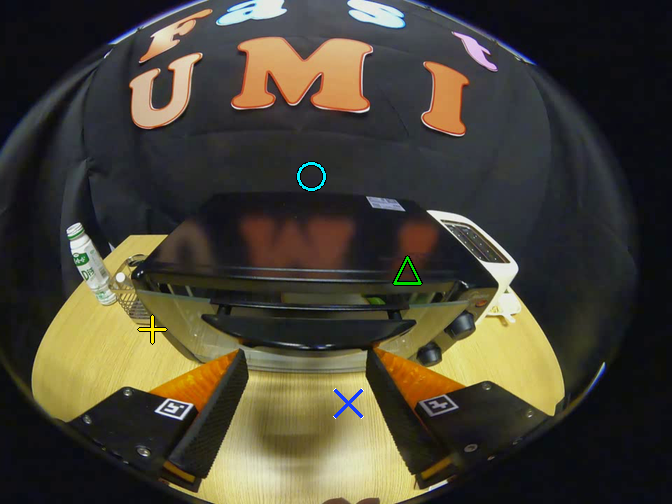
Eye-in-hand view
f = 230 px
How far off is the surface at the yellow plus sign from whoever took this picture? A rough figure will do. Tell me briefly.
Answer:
Its depth is about 254 mm.
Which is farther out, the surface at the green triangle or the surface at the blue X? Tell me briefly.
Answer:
That's the surface at the blue X.
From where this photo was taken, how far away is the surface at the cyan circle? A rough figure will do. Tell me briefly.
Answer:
The surface at the cyan circle sits about 577 mm away.
